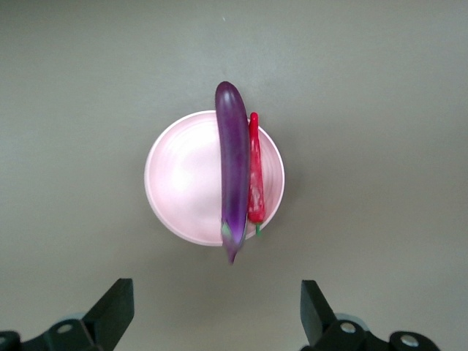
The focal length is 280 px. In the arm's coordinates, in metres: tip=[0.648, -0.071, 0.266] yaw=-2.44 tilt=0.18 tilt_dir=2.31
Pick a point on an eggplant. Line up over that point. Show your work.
Eggplant: at (234, 164)
Spot straight below the gripper: (226, 182)
Error right in the image ≈ 0.010 m
Error up in the image ≈ 0.024 m
Image right, in the arm's axes = (cos(yaw), sin(yaw)) = (cos(-2.44), sin(-2.44)) = (-0.764, -0.645)
Image up, in the arm's axes = (-sin(yaw), cos(yaw)) = (0.645, -0.764)
Move = error right × image right + error up × image up = 0.010 × (-0.764, -0.645) + 0.024 × (0.645, -0.764) = (0.008, -0.025) m
Goal = tip + move = (0.648, -0.071) + (0.008, -0.025) = (0.656, -0.096) m
Length of the move = √(0.008² + (-0.025)²) = 0.026 m
Lined up to begin with (within 0.02 m)? 0.026 ≥ 0.02, so no
